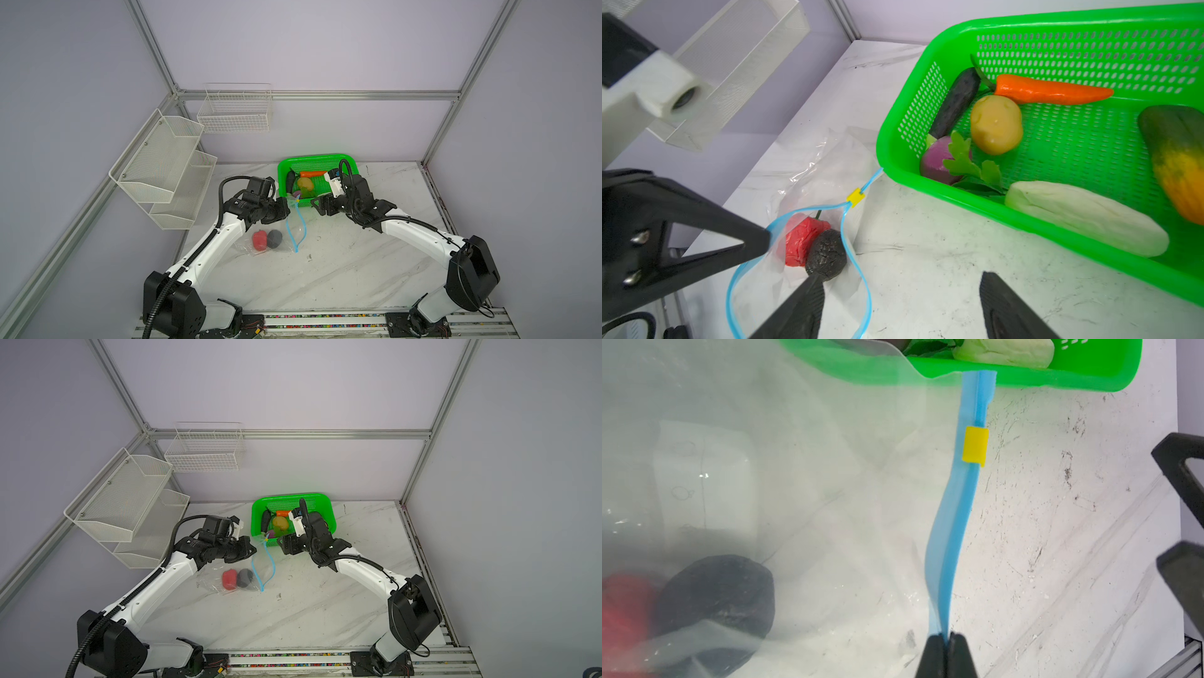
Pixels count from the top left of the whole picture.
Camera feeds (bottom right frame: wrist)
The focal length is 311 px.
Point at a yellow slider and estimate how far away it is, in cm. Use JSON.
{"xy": [976, 446], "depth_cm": 9.9}
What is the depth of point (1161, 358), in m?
0.573
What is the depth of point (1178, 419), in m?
0.634
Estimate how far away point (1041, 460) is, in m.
0.392
